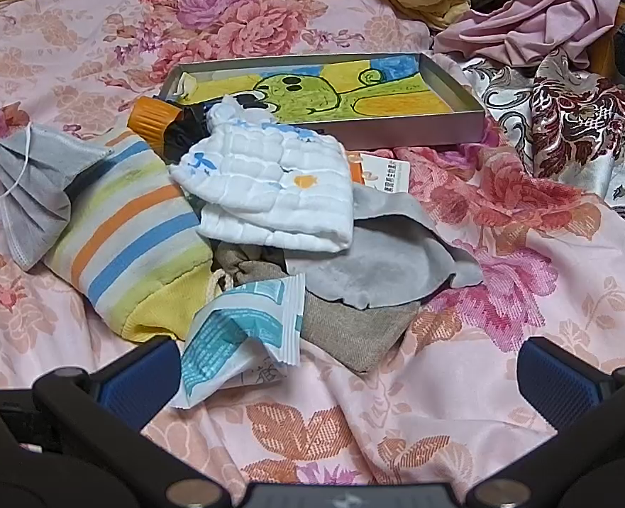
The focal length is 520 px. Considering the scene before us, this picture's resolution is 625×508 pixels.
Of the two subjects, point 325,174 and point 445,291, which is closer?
point 445,291

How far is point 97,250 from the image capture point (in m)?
0.32

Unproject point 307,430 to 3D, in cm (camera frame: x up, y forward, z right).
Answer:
(-9.5, 27.4, -0.4)

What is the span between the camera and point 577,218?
1.191 feet

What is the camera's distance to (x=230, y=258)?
0.35m

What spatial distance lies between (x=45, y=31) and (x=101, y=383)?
0.79 metres

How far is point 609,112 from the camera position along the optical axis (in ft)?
1.40

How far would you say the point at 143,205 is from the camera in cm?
32.8

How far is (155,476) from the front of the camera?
0.06 m

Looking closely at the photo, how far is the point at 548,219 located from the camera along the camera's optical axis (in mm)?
383

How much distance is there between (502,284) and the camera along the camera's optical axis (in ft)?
1.10

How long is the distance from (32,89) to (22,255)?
360 millimetres

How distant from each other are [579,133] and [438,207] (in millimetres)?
158

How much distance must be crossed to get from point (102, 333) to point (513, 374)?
25.6 cm

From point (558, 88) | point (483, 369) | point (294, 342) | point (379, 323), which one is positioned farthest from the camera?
point (558, 88)

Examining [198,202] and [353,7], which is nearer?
[198,202]

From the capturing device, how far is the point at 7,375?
25.6 centimetres

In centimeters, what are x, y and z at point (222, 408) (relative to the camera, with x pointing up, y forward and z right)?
(-8.9, 29.3, -5.2)

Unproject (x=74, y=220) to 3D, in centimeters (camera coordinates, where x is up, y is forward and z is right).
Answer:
(2.0, 32.8, -16.0)

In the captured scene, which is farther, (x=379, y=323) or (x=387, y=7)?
(x=387, y=7)

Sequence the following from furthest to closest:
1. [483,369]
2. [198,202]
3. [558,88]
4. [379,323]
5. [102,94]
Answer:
1. [102,94]
2. [558,88]
3. [198,202]
4. [379,323]
5. [483,369]

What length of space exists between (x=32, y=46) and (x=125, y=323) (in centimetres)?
55.9

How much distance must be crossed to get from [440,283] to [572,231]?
0.12m
